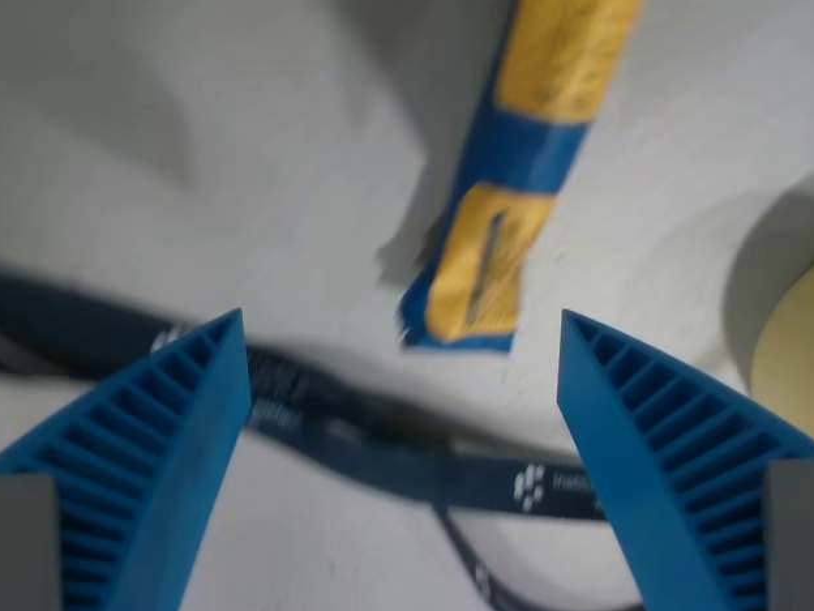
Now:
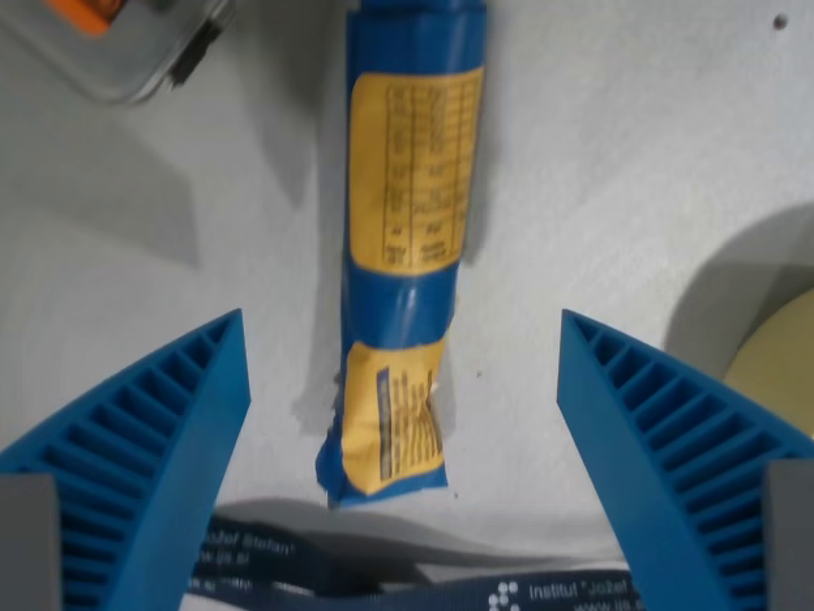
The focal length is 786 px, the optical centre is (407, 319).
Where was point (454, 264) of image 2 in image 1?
[587, 124]
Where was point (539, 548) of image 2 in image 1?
[567, 443]
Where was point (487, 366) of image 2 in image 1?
[568, 251]
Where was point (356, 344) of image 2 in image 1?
[478, 183]
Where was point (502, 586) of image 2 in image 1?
[531, 468]
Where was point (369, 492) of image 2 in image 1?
[448, 339]
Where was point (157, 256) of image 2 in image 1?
[288, 70]
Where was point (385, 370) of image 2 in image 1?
[502, 212]
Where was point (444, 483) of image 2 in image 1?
[506, 352]
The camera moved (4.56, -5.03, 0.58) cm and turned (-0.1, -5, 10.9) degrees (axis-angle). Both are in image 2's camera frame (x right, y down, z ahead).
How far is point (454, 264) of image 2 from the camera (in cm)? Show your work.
Same point in image 1: (587, 124)
Lens distortion: small
With the camera's turn undone = (587, 124) rotated by (0.1, 5, -10.9) degrees = (619, 80)
Parallax in y = 80 - 264 = -184 px
Pixels from centre = 80 - 319 = -239 px
Depth = (focal length * move down - pixels from centre * move ahead) / parallax = (786 * (-5.03) - (-239) * 0.58) / (-184) = (-3953.58 - (-138.62)) / (-184) = -3814.96 / (-184) = 20.7 cm
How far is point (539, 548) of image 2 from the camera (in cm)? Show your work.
Same point in image 1: (567, 443)
Lens distortion: small
With the camera's turn undone = (567, 443) rotated by (0.1, 5, -10.9) degrees = (661, 405)
Parallax in y = 405 - 548 = -143 px
Pixels from centre = 405 - 319 = 86 px
Depth = (focal length * move down - pixels from centre * move ahead) / parallax = (786 * (-5.03) - 86 * 0.58) / (-143) = (-3953.58 - 49.88) / (-143) = -4003.46 / (-143) = 28.0 cm
